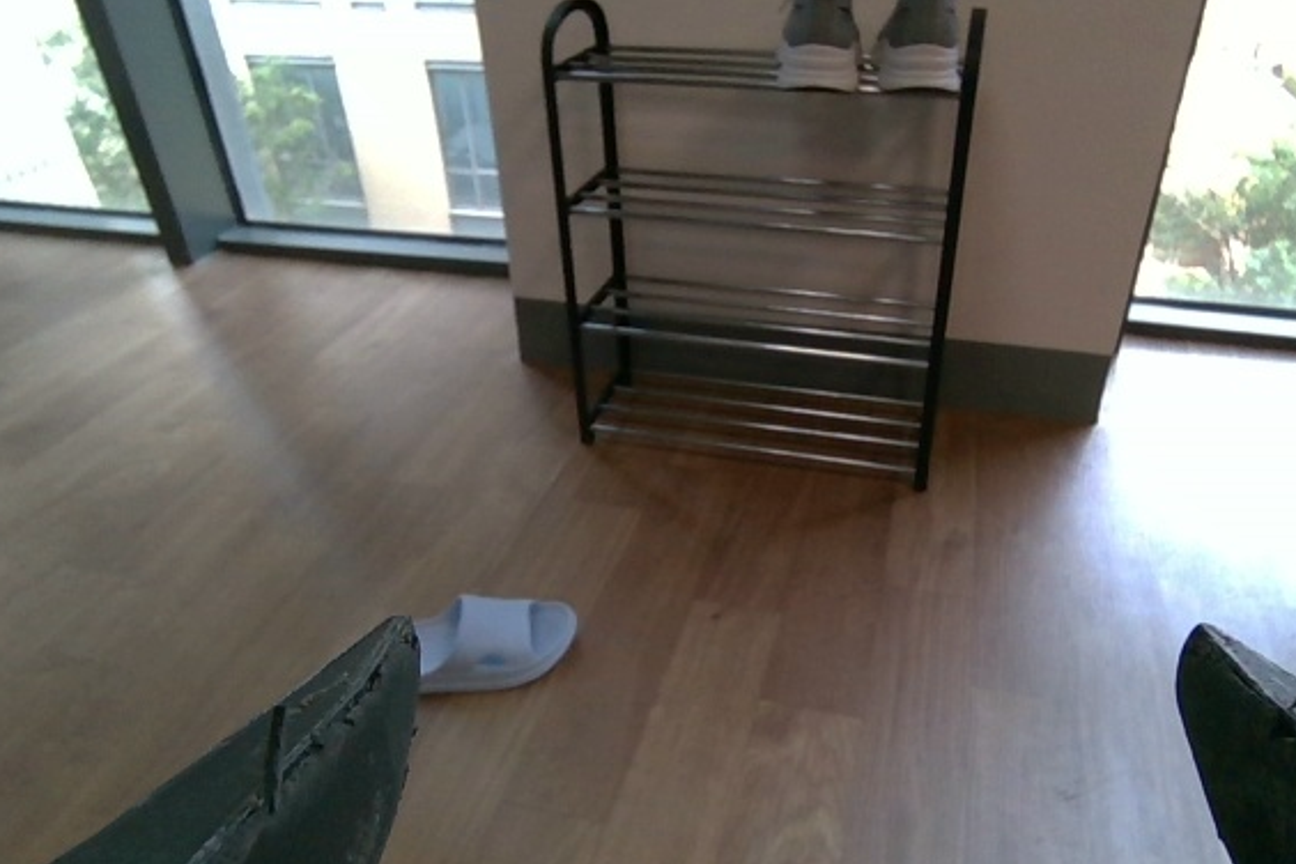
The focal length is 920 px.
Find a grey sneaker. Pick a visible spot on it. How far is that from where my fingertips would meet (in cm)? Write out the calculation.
Where the fingertips would meet: at (796, 648), depth ≈ 10.0 cm
Grey sneaker: at (915, 54), depth ≈ 94.0 cm
Forward = object depth - fingertip depth = 94.0 - 10.0 = 84.0 cm
Right of the fingertips ≈ 18.9 cm
Down from the fingertips ≈ -42.4 cm
Total distance = √(forward² + right² + down²) = √(84.0² + 18.9² + (-42.4)²) = 96.0 cm
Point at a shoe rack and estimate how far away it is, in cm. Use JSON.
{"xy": [761, 414], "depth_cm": 128.0}
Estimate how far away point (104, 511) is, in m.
1.078
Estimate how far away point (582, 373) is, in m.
1.260
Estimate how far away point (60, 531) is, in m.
1.048
